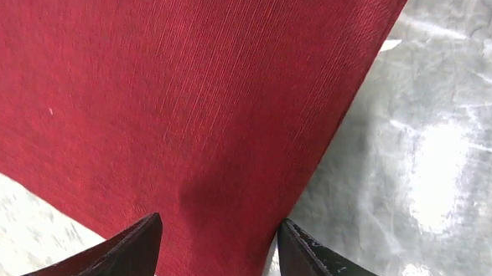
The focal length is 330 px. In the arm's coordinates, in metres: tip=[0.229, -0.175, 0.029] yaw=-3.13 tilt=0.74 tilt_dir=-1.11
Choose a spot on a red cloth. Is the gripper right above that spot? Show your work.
Red cloth: at (189, 102)
Going straight down, the gripper lands at: (228, 217)
Error right in the picture: about -0.021 m
Error up in the picture: about 0.054 m
Picture right, in the arm's axes = (cos(yaw), sin(yaw)) = (cos(-3.13), sin(-3.13)) = (-1.000, -0.012)
Picture up, in the arm's axes = (-sin(yaw), cos(yaw)) = (0.012, -1.000)
Move = error right * picture right + error up * picture up = -0.021 * (-1.000, -0.012) + 0.054 * (0.012, -1.000) = (0.022, -0.054) m
Target = tip + move = (0.229, -0.175) + (0.022, -0.054) = (0.251, -0.229) m
Length of the move = sqrt(0.022^2 + (-0.054)^2) = 0.058 m
Lined up (within 0.02 m)? 0.058 >= 0.02, so no
